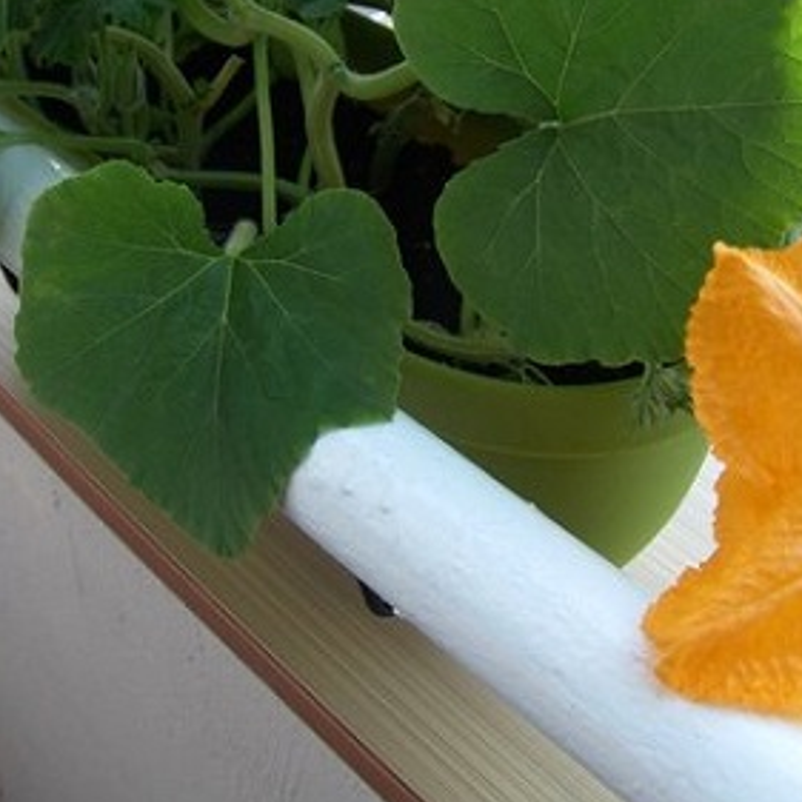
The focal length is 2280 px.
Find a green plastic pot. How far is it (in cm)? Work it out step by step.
Pixel: (566, 449)
Edges: (403, 383), (683, 498)
Apparent span = √((683 - 403)² + (498 - 383)²) = 303 px
Real span ≈ 10.9 cm
Depth = focal length × real span / apparent span = 2280 × 10.9 / 303 = 82.0 cm
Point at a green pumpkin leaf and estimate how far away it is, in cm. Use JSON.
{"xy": [620, 101], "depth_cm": 73.7}
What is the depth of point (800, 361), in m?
0.67
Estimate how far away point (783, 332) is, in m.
0.67
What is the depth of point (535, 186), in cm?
74.2
